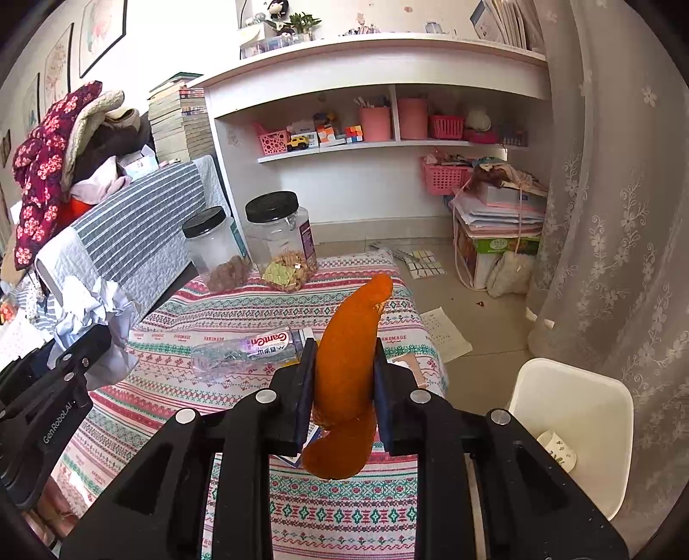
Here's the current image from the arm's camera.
Question: Which is more close to camera, the surface at (392,378) or the surface at (448,228)?
Answer: The surface at (392,378) sits closer.

Question: Answer this for the image: the surface at (216,313) closer to the camera than the surface at (333,360)?
Answer: nope

Question: Tell me the distance between the camera and the surface at (429,259).
Answer: About 989 mm.

Question: What is the depth value of the surface at (277,102)?
Answer: 819 mm from the camera.

Question: Tell me the distance from the viewpoint to the surface at (378,358).
Answer: Roughly 104 mm from the viewpoint.

